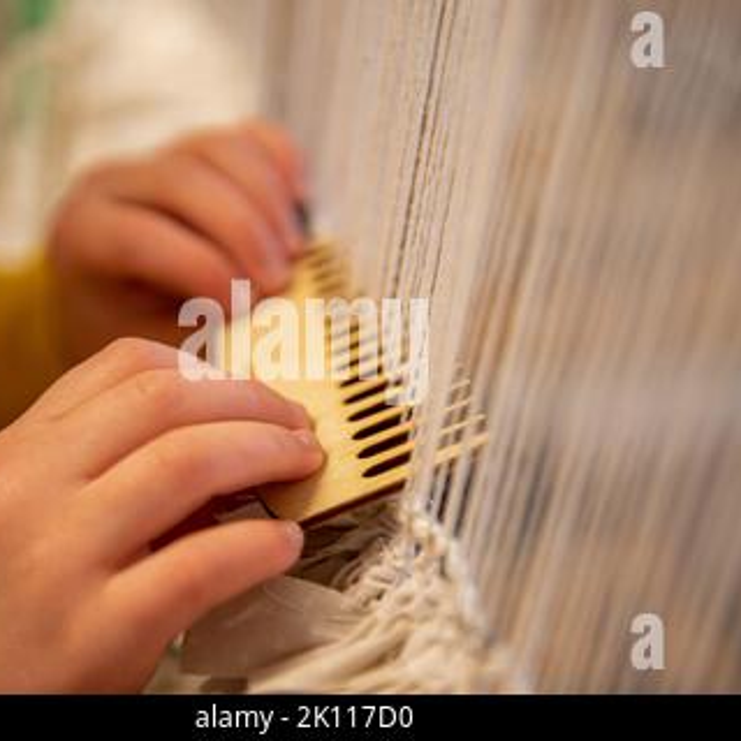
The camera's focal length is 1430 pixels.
(1) What is the depth value of the wooden weaving comb?
1. 64 centimetres
2. 42 centimetres
Solution: 2.
